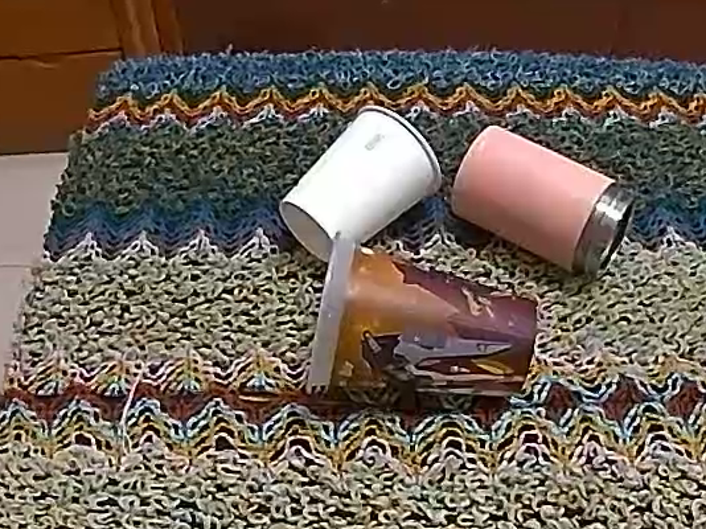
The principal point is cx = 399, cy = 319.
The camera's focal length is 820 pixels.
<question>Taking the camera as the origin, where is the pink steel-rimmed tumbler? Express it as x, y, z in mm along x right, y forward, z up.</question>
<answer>(78, 481, 71)</answer>
